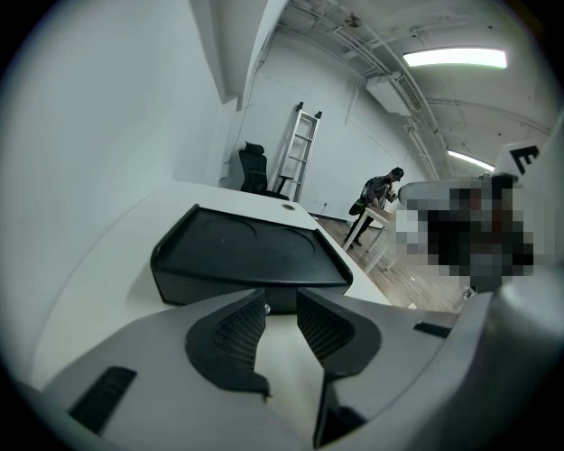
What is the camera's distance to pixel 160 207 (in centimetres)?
29.1

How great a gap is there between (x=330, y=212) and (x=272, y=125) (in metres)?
2.23

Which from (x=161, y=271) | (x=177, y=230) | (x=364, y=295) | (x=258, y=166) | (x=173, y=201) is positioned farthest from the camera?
(x=258, y=166)

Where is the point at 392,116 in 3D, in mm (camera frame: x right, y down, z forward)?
(2705, -2655, 2224)

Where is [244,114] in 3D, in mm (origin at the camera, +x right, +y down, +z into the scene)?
(-560, -1641, 1627)

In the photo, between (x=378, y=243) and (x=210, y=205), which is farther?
(x=378, y=243)

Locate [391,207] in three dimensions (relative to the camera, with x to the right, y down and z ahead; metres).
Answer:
(3.512, -0.580, 3.678)

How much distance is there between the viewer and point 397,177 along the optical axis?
1.65m

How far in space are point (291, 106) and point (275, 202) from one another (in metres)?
2.15

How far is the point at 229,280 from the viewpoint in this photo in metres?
0.13

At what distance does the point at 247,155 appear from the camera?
1.77 m

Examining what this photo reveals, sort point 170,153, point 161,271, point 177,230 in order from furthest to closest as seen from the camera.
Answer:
1. point 170,153
2. point 177,230
3. point 161,271

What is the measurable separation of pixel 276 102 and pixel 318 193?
1859mm

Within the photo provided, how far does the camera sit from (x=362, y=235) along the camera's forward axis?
3.08 m

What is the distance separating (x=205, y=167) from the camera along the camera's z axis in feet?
3.62

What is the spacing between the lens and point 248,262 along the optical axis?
0.15 metres

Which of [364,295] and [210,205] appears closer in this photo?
[364,295]

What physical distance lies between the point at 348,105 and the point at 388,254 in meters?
3.19

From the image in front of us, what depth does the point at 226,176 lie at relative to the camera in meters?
1.90

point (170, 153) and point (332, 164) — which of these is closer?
point (170, 153)

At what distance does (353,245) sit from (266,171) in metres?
2.10

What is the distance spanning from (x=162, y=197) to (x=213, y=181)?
3.843 feet

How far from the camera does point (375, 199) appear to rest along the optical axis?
185.9 cm
